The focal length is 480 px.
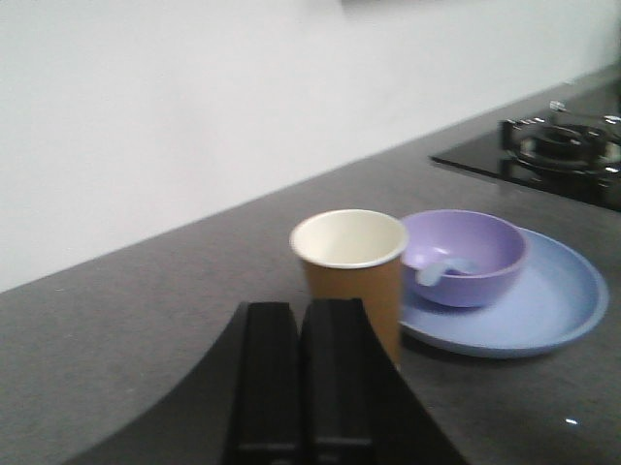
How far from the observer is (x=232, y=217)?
72.5cm

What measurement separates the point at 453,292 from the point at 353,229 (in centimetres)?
11.1

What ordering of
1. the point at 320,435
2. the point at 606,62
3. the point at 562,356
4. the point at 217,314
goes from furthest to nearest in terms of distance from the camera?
1. the point at 606,62
2. the point at 217,314
3. the point at 562,356
4. the point at 320,435

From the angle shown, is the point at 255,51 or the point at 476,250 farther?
the point at 255,51

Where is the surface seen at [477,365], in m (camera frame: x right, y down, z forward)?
(0.152, 0.130, 0.408)

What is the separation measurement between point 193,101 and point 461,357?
48.1 centimetres

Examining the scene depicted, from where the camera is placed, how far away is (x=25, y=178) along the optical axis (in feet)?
1.916

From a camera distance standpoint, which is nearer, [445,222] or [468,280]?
[468,280]

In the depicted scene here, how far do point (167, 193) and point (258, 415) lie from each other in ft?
2.110

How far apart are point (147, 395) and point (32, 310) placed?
9.05 inches

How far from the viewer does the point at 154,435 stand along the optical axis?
0.069 metres

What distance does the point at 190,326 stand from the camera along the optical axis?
49.7cm

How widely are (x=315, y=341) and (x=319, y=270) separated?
0.251 meters

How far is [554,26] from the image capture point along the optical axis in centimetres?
114.7

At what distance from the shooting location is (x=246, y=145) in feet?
2.450

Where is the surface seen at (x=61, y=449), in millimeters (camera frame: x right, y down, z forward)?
(-183, 185, 375)

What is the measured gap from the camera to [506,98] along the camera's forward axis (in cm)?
111.1

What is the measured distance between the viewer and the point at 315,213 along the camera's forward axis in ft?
2.302

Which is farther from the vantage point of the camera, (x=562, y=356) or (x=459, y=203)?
(x=459, y=203)

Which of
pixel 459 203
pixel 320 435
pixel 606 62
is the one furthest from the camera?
pixel 606 62

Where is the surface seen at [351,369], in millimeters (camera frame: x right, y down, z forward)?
(10, 29, 90)

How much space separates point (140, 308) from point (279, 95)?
39.3 centimetres

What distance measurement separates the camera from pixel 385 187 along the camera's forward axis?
2.509 ft
